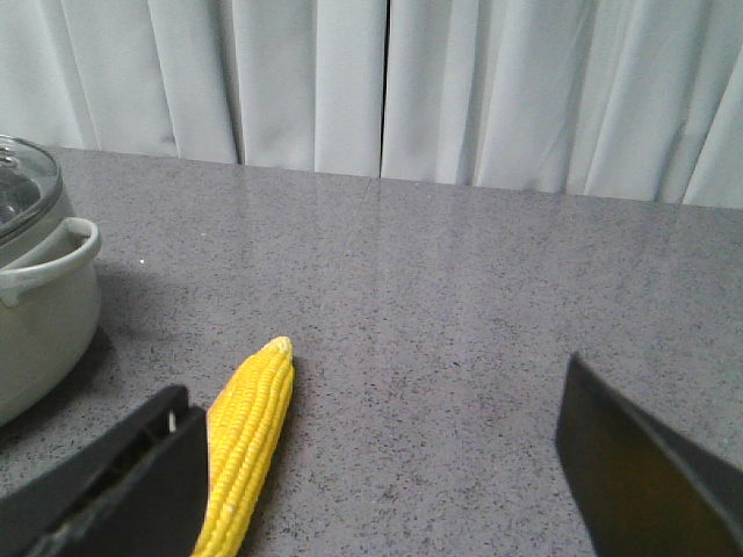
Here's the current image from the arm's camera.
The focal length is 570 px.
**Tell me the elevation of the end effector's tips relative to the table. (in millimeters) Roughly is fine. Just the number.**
219

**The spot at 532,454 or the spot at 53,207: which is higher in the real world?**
spot at 53,207

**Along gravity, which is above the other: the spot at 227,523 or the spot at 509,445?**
spot at 227,523

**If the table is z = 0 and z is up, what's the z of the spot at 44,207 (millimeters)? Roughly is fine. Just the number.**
140

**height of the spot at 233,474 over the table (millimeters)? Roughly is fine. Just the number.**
43

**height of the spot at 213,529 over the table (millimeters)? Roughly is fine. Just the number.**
41

